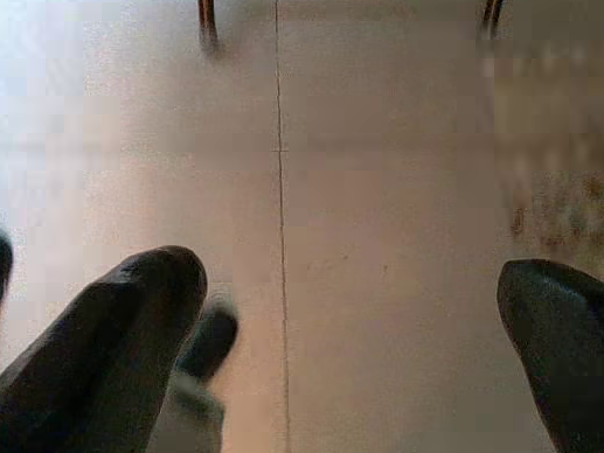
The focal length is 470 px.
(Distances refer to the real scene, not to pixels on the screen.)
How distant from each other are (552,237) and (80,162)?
69.2cm

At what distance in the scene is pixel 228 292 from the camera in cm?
66.1

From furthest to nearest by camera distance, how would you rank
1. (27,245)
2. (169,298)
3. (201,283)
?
(27,245) > (201,283) > (169,298)

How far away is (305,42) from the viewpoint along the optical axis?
674 millimetres

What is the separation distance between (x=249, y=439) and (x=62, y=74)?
1.874ft

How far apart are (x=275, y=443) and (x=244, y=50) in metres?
0.551

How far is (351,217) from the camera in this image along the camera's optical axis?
0.672 meters

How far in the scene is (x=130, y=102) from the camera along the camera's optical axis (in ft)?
2.183

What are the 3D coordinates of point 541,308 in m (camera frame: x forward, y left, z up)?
(0.085, -0.043, -0.015)

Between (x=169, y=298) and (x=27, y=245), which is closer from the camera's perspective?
(x=169, y=298)

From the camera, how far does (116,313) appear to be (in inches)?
2.76

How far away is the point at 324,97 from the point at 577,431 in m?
0.633

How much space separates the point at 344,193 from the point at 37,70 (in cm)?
46.1

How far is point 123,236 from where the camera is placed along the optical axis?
65.6 centimetres

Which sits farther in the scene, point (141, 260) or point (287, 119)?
point (287, 119)

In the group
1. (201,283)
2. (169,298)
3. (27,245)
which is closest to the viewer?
(169,298)

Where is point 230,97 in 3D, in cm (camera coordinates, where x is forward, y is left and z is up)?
(67.4, 10.2, 18.4)

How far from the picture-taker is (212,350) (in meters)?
0.638

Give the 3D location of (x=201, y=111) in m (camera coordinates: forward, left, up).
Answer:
(0.675, 0.144, 0.164)

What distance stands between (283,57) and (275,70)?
2.2 cm

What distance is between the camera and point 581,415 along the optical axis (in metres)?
0.074

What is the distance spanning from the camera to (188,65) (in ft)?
2.200
